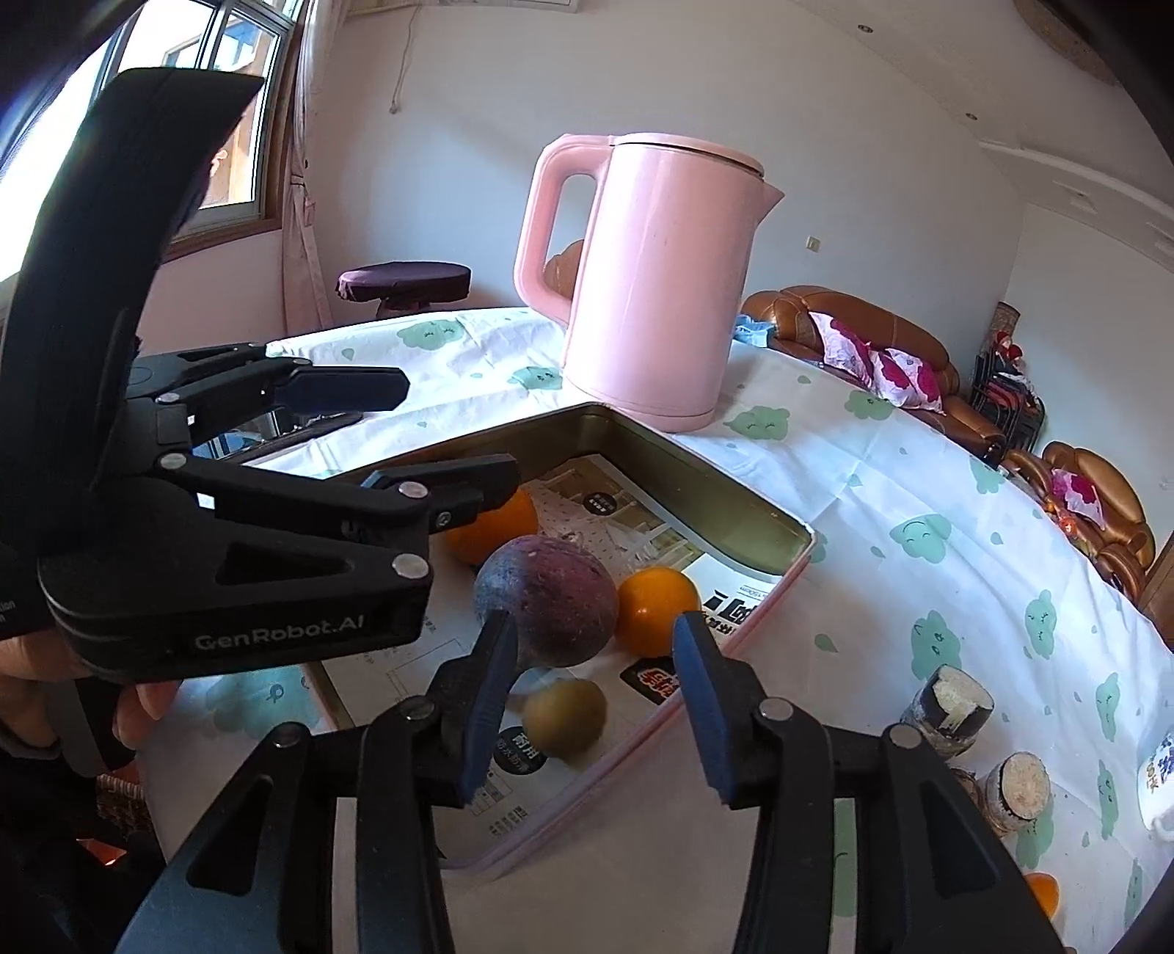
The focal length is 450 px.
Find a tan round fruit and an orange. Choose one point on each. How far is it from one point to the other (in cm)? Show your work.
Tan round fruit: pixel (564, 717), depth: about 13.1 cm
Orange: pixel (654, 594), depth: about 16.5 cm
Difference in the image plane: about 4.6 cm
Depth difference = 16.5 - 13.1 = 3.4 cm
Total distance = sqrt(difference in the image plane^2 + depth difference^2) = sqrt(4.6^2 + 3.4^2) = 5.7 cm
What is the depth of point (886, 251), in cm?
229.5
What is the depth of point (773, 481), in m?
0.309
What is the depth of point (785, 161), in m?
1.904
